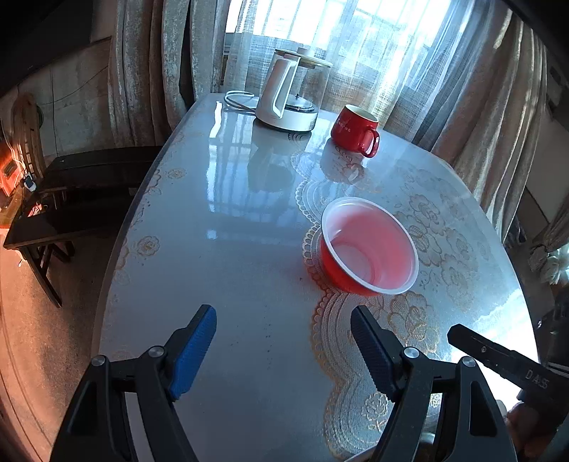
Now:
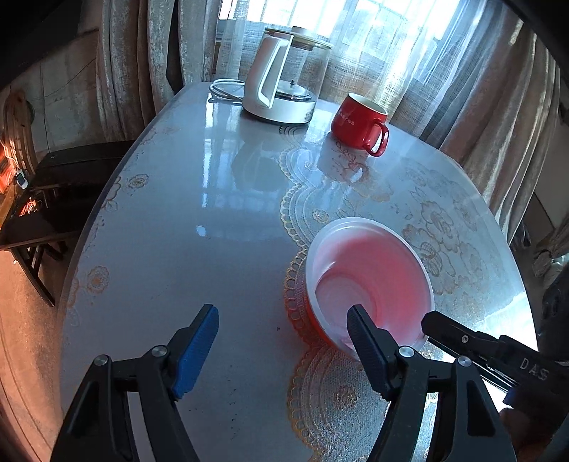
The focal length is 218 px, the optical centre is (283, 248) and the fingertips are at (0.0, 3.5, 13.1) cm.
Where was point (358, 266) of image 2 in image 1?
[358, 236]
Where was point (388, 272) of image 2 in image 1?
[381, 239]
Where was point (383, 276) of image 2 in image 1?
[377, 242]
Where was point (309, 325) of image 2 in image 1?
[324, 276]
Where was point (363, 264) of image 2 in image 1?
[362, 234]
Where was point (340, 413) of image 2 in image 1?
[354, 348]
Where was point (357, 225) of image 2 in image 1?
[356, 203]
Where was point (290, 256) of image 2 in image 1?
[305, 229]
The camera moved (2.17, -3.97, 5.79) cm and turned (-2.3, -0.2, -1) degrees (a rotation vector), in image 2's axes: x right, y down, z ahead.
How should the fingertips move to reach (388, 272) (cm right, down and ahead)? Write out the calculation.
Match in image 1: (381, 239)
Lens distortion: too large to triangulate
Estimated depth ~ 17.7 cm
Right of the camera ~ 9.3 cm
Down from the camera ~ 2.1 cm
From the fingertips = (right, down, depth) - fingertips = (9.3, 2.1, 17.7) - (0.0, 3.5, 13.1) = (9.3, -1.4, 4.6) cm
Between the fingers? no
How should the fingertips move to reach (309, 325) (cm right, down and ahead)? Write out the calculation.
Match in image 1: (324, 276)
Lens distortion: small
With the camera's turn undone = (324, 276) rotated by (2.3, 0.2, 1) degrees = (324, 268)
Shift in y = 268 - 325 = -57 px
Pixels from centre = 268 - 248 = 20 px
Depth = (focal length * move down - pixels from centre * move ahead) / shift = (218 * (-3.97) - 20 * 5.79) / (-57) = (-865.46 - 115.8) / (-57) = -981.26 / (-57) = 17.2 cm
Right of the camera ~ 2.2 cm
Down from the camera ~ 6.4 cm
From the fingertips = (right, down, depth) - fingertips = (2.2, 6.4, 17.2) - (0.0, 3.5, 13.1) = (2.2, 2.9, 4.1) cm
Between the fingers? no
